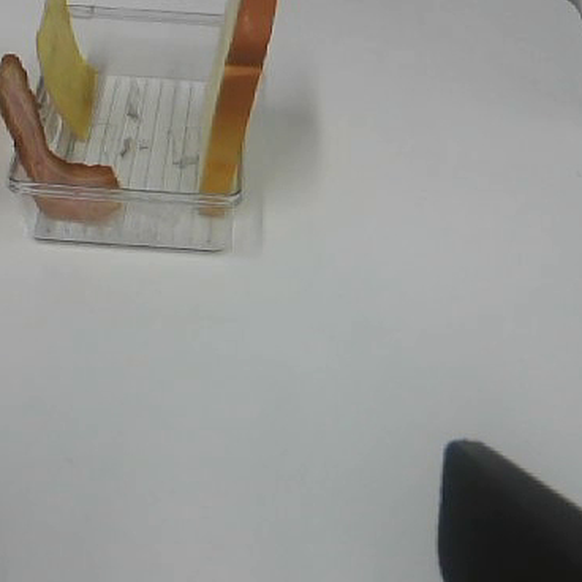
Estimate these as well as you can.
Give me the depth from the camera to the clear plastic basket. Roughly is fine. 58 cm.
